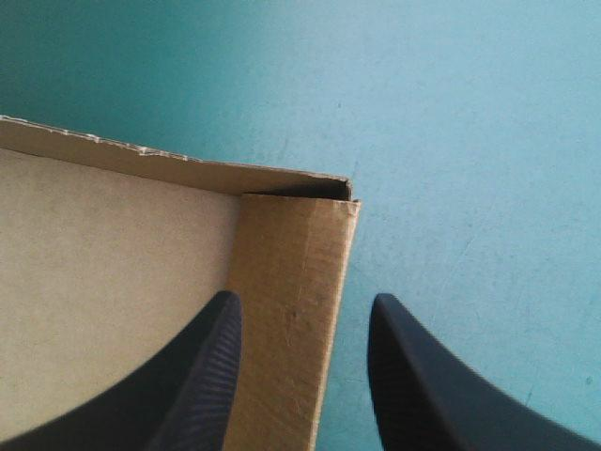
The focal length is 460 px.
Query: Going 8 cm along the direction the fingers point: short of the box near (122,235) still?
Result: Yes
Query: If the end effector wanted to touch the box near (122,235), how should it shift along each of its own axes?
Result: 10.6 cm left, 4.1 cm down, 14.6 cm forward
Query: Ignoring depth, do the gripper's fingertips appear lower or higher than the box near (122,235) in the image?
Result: Lower
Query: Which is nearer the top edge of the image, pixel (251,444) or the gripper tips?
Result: The gripper tips
